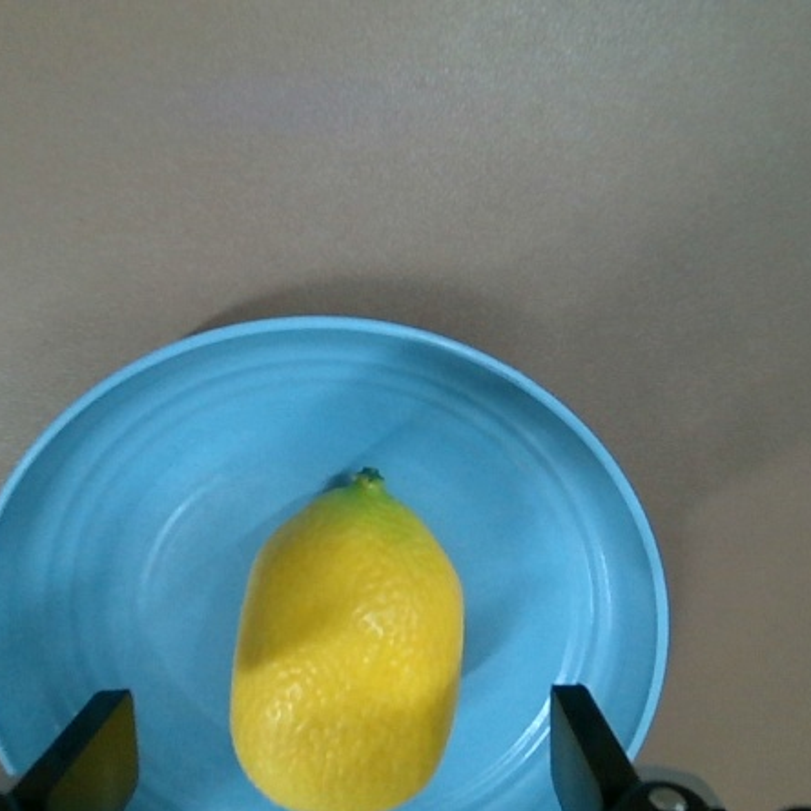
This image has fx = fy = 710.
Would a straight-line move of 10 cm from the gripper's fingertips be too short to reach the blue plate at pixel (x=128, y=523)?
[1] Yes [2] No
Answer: 2
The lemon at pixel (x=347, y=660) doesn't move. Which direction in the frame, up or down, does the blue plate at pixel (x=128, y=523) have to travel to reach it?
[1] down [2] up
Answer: 1
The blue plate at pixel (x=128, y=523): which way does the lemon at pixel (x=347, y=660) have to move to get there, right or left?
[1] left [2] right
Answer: 1
